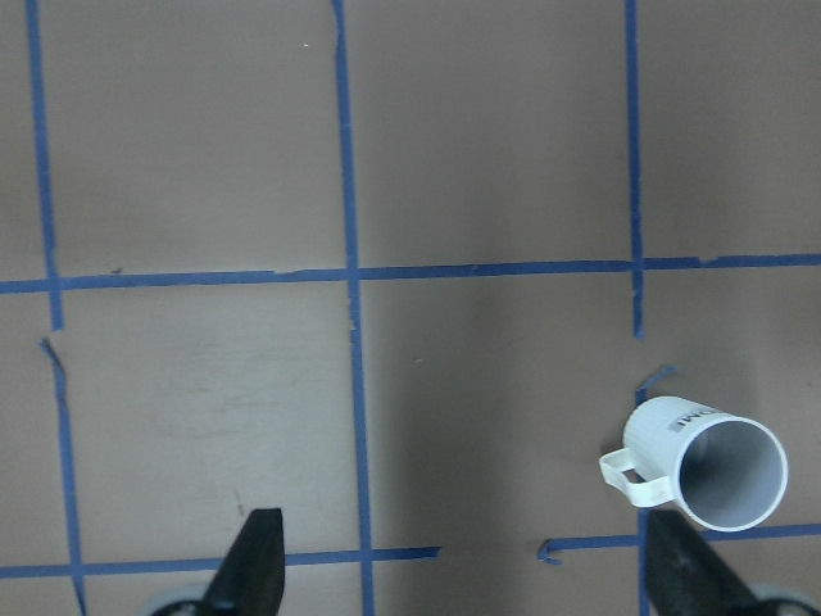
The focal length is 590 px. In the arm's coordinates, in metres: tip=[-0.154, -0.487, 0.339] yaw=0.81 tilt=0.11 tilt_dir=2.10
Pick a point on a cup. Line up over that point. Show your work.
Cup: pixel (706, 458)
Where the gripper would land: (420, 376)
Offset right in the picture ≈ 0.246 m
Offset up in the picture ≈ -0.079 m
Picture right, in the arm's axes = (cos(yaw), sin(yaw)) = (cos(0.81), sin(0.81)) = (0.689, 0.724)
Picture up, in the arm's axes = (-sin(yaw), cos(yaw)) = (-0.724, 0.689)
Move = offset right · picture right + offset up · picture up = 0.246 · (0.689, 0.724) + (-0.079) · (-0.724, 0.689) = (0.227, 0.124) m
New position = tip + move = (-0.154, -0.487) + (0.227, 0.124) = (0.073, -0.363) m
Length of the move = √(0.227² + 0.124²) = 0.259 m
Lined up before the move (within 0.02 m)? 0.259 ≥ 0.02, so no
